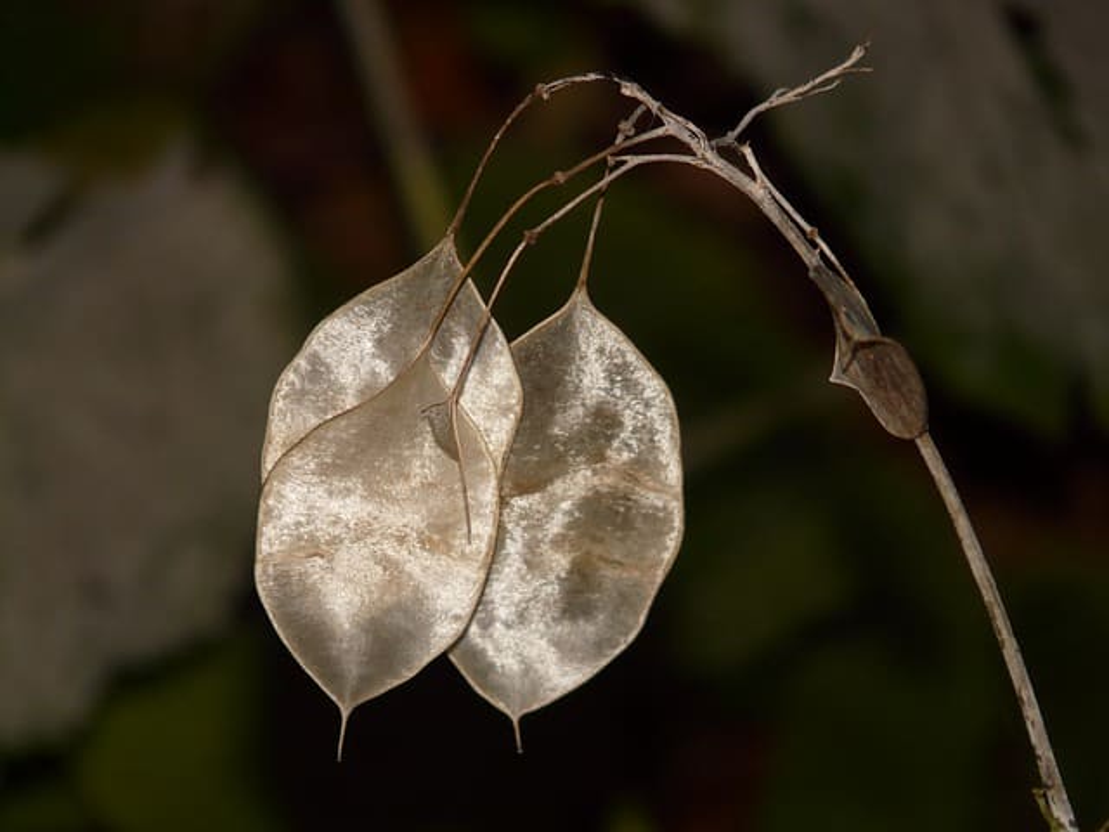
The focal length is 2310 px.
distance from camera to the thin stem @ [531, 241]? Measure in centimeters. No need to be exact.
Approximately 34 centimeters.

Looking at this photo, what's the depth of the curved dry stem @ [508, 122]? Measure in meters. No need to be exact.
Approximately 0.33 meters.

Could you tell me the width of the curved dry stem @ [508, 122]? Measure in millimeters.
Approximately 1 millimeter.

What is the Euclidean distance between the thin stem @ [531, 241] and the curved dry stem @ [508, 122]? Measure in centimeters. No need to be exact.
Approximately 2 centimeters.

